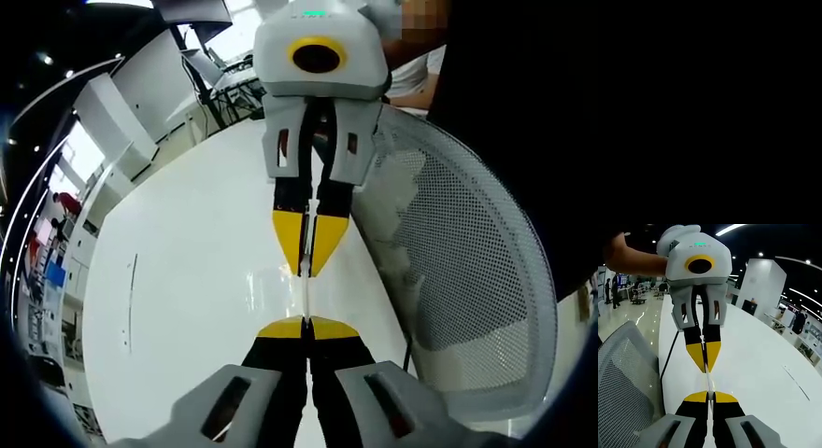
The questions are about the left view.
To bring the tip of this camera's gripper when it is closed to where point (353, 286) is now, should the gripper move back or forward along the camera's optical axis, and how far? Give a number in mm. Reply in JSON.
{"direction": "forward", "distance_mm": 132}

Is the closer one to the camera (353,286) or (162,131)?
(353,286)

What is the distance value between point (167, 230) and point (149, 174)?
3.571 m

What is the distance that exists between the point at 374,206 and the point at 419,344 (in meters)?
0.226

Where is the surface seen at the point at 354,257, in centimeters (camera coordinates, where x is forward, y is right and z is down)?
(27.7, 7.3, 4.7)

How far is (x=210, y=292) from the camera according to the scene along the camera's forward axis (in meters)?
0.307

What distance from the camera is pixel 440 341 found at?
179 mm

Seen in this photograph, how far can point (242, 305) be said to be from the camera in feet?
0.919

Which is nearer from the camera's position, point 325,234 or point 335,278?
point 325,234

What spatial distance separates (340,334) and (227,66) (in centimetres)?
177.7

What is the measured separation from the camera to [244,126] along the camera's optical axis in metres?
0.623

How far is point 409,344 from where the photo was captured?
20.7 cm

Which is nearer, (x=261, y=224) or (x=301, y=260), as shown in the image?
(x=301, y=260)

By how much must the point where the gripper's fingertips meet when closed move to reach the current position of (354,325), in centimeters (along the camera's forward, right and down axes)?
(10.3, 6.8, 8.1)

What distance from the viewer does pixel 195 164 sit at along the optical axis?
57.6cm

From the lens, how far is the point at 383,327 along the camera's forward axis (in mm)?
215

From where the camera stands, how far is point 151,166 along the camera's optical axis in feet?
9.584

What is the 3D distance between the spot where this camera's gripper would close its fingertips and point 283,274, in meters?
0.172

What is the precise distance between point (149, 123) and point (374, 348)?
535.2cm

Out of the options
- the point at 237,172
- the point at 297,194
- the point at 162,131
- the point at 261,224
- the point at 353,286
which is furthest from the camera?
the point at 162,131

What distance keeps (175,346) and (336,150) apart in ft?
1.333

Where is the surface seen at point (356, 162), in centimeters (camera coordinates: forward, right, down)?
(11.7, 3.3, -3.9)

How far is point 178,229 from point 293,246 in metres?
0.419

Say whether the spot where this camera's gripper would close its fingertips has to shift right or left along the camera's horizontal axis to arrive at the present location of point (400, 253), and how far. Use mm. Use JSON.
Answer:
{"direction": "right", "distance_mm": 144}

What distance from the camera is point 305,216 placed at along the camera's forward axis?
133mm

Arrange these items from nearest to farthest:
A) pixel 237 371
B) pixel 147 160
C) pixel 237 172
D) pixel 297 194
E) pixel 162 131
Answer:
pixel 237 371 → pixel 297 194 → pixel 237 172 → pixel 147 160 → pixel 162 131

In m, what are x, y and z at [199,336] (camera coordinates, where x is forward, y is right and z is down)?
(0.264, -0.179, 0.191)
